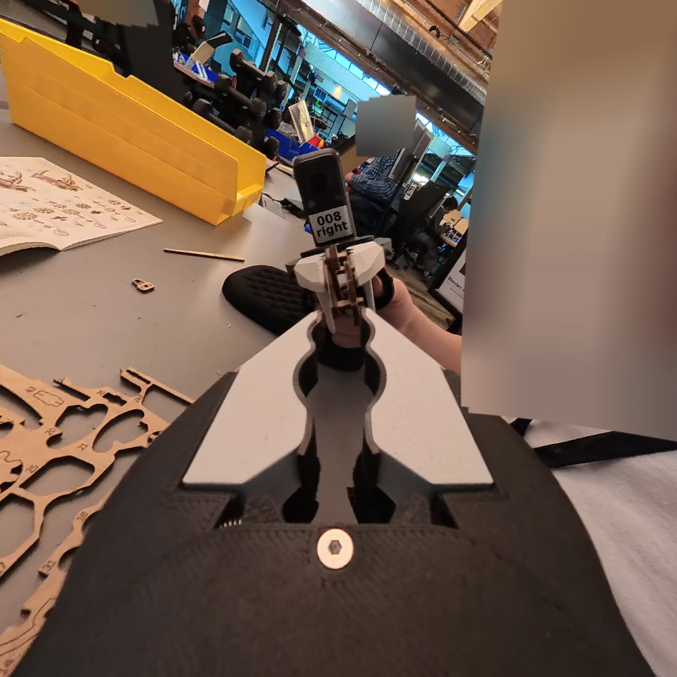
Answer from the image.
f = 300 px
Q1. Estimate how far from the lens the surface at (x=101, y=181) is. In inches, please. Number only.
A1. 15.4

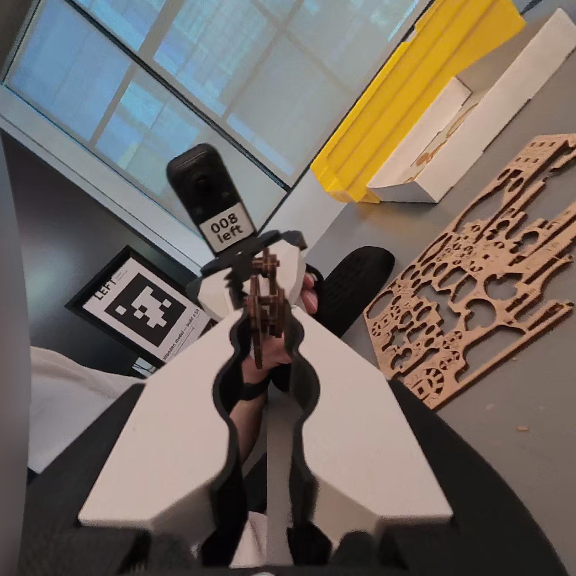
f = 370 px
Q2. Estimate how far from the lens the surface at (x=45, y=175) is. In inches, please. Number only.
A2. 56.6

